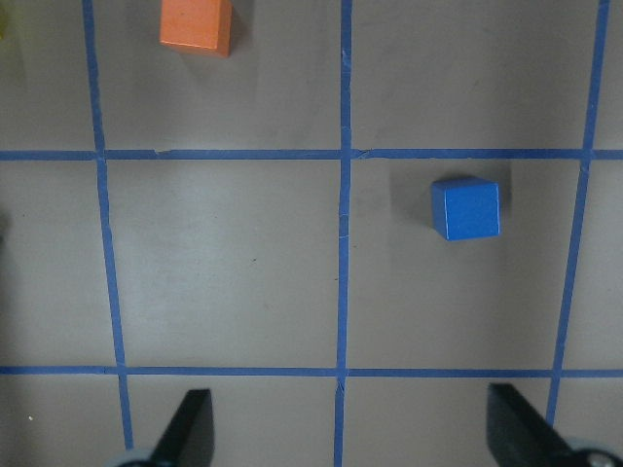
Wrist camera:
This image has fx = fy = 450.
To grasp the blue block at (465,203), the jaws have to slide right.
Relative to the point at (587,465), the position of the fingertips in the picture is higher.
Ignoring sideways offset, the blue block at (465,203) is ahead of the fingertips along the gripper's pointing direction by 26 centimeters.
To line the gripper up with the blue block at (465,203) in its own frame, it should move 13 centimeters right and 6 centimeters up.
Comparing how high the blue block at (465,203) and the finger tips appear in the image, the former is higher.
